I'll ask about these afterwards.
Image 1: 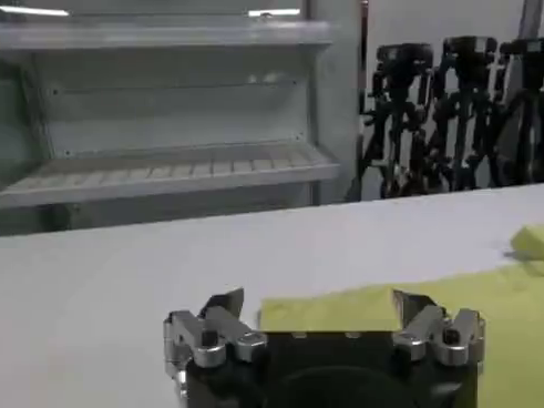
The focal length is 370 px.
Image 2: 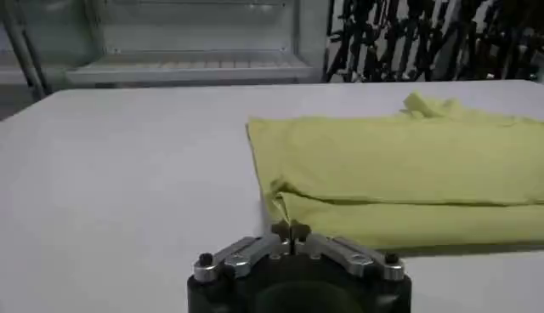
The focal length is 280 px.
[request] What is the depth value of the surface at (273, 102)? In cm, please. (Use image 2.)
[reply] Approximately 56.2 cm
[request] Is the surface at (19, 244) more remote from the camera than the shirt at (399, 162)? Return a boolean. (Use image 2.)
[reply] False
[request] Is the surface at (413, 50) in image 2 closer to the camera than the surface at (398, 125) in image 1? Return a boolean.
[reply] False
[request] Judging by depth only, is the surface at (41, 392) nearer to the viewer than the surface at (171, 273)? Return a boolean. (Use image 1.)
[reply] True
